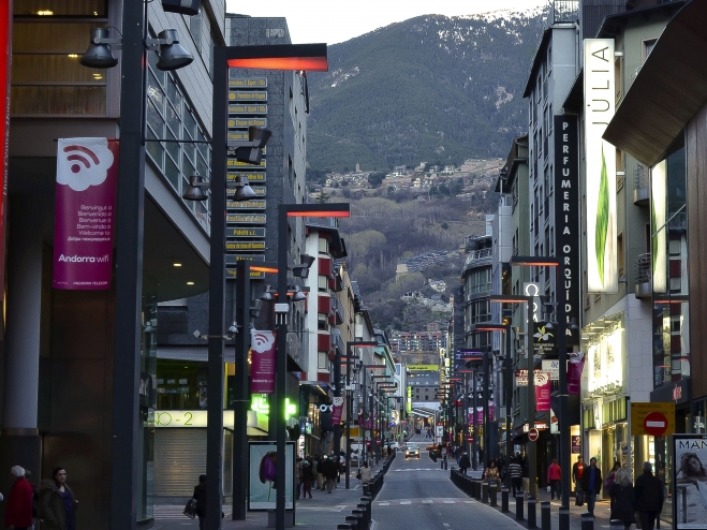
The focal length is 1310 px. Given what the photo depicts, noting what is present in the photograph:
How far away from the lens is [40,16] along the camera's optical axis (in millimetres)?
23415

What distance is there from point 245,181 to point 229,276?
40.6m

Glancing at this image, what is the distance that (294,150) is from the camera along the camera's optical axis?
238 ft

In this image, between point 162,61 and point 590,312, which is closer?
point 162,61

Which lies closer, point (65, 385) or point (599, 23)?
point (65, 385)

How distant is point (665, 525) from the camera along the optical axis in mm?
36817

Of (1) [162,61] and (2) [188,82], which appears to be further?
(2) [188,82]

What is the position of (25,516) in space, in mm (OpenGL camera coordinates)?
(-5325, -4088, -21458)

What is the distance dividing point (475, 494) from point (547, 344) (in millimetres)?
9578

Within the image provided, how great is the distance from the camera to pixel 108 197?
15.6m

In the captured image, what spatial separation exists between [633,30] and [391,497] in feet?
77.8

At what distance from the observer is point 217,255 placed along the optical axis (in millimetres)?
19429

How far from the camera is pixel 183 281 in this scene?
36.6 metres

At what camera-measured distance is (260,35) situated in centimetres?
6786

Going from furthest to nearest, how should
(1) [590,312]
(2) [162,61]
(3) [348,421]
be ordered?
(3) [348,421] → (1) [590,312] → (2) [162,61]

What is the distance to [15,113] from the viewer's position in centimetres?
2272

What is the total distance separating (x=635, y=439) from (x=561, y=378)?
51.0 ft

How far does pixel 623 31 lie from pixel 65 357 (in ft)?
91.4

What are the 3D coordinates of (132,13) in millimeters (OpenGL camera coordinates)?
(-2422, 2761, -14513)

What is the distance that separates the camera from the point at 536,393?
202 ft

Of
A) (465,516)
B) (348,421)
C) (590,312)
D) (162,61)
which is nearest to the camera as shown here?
(162,61)

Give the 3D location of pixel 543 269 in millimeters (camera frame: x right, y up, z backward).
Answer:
(10809, -273, -73919)

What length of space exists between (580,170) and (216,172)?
3916 centimetres
